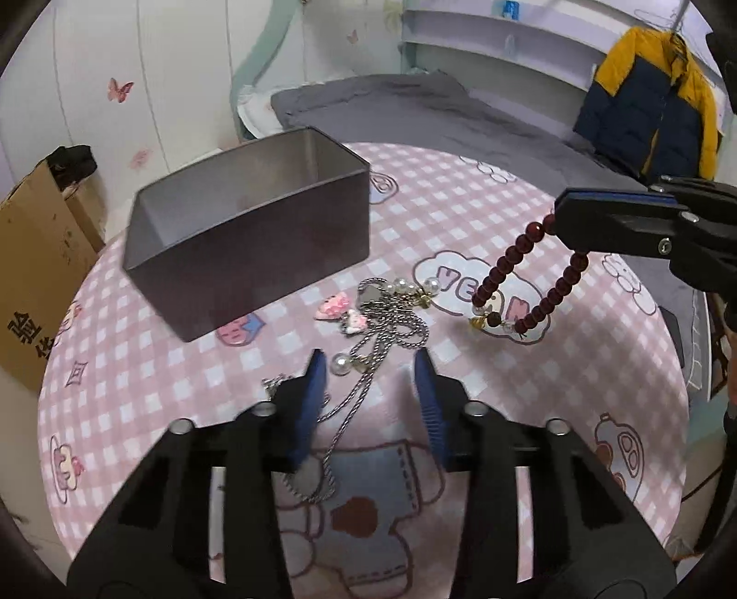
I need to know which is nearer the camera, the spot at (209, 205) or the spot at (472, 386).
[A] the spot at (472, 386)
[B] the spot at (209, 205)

[A]

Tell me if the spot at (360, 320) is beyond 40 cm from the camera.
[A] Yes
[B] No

[B]

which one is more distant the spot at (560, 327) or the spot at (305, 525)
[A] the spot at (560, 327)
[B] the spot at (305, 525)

[A]

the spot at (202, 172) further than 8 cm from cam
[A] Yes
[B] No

[A]

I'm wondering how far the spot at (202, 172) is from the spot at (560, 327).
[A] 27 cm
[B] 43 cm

[A]

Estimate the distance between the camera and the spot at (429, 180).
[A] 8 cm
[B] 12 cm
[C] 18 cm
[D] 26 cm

[D]

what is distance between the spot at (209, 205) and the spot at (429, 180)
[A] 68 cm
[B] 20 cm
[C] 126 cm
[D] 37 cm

[B]

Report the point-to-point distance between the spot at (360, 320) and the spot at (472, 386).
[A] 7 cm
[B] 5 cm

[A]

